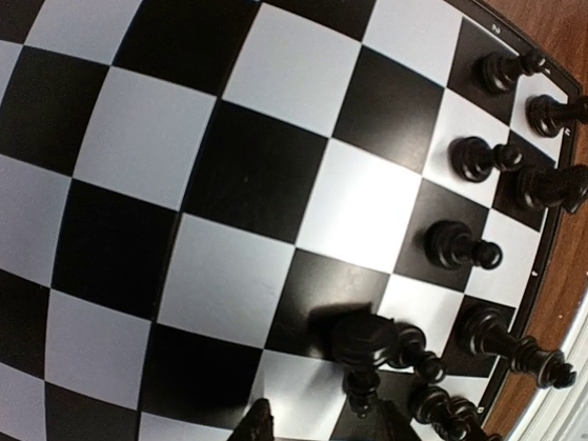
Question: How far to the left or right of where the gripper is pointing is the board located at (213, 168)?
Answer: left by 30 mm

